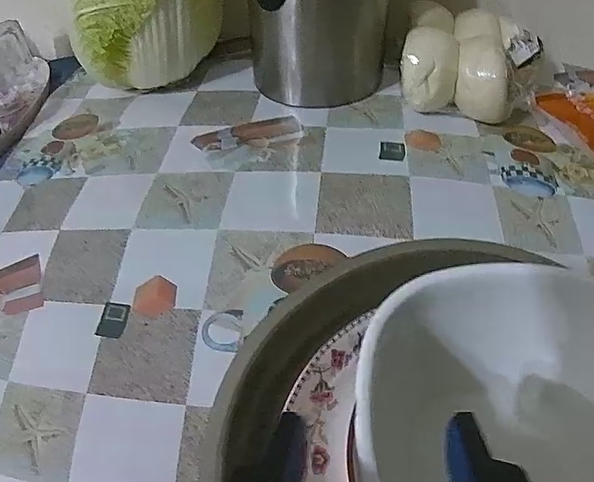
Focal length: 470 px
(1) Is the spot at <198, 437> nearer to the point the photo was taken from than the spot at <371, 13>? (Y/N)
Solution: Y
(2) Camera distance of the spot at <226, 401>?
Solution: 18.5 cm
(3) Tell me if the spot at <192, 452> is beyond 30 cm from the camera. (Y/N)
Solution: N
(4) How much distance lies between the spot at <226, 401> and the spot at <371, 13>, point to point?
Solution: 32.9 cm
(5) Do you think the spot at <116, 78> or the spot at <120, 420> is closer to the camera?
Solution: the spot at <120, 420>
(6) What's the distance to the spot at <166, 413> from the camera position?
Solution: 24.0 cm
